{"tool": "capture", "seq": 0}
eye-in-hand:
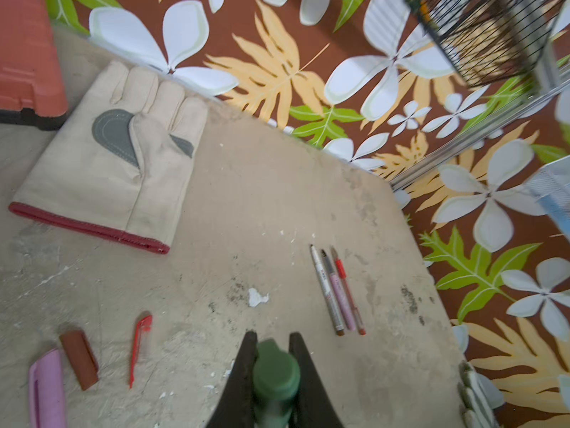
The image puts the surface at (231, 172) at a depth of 0.369 metres.
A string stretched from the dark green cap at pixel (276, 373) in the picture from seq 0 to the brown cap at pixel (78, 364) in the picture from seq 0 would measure 0.197 metres.
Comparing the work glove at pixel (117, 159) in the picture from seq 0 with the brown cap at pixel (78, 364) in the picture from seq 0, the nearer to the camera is the brown cap.
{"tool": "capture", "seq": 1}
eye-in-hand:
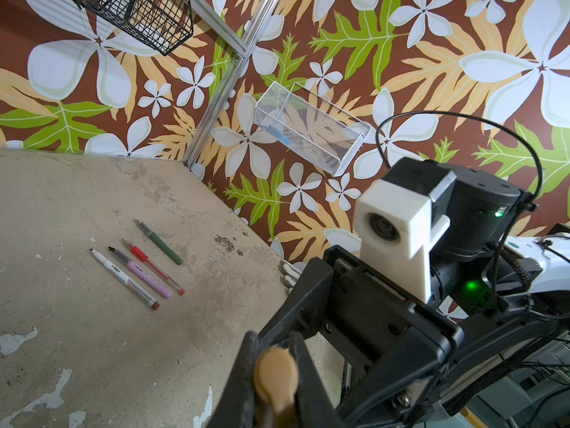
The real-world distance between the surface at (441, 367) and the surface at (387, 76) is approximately 0.665 metres.
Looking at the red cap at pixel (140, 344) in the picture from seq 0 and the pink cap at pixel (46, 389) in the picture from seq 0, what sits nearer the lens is the pink cap.
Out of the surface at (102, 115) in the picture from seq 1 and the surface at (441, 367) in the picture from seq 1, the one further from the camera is the surface at (102, 115) in the picture from seq 1.
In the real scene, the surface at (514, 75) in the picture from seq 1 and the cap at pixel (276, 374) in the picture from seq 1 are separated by 0.768 metres, point to point.
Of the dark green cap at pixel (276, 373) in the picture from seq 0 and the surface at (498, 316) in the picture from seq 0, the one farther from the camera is the surface at (498, 316) in the picture from seq 0.
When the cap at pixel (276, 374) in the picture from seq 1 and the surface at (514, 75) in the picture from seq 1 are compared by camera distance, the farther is the surface at (514, 75) in the picture from seq 1.
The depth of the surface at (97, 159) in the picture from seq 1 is 0.521 metres.
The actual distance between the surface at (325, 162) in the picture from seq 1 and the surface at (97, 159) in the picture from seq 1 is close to 0.528 metres.
